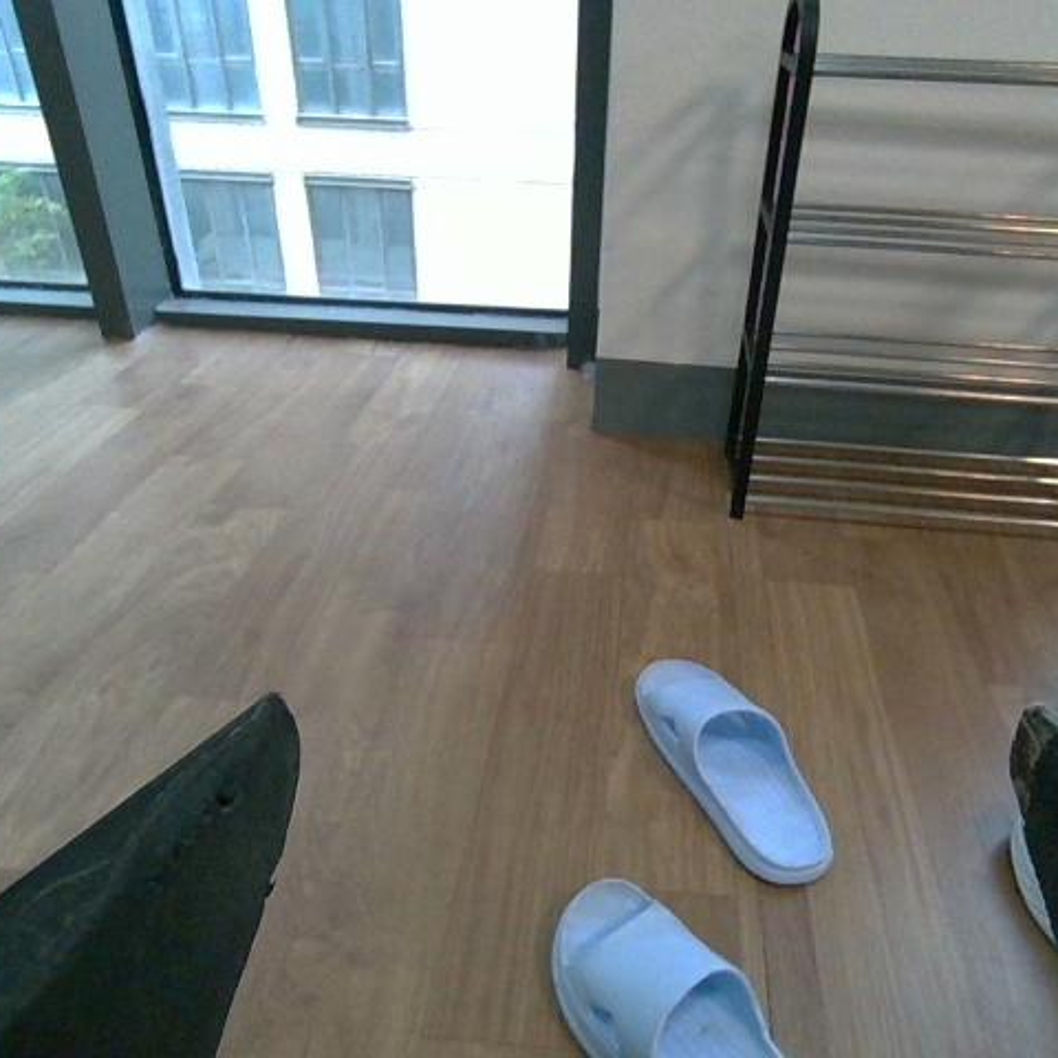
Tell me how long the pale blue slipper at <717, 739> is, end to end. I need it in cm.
~22.4cm

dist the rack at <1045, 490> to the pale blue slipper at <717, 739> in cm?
~70.3cm

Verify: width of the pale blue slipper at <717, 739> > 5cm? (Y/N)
Y

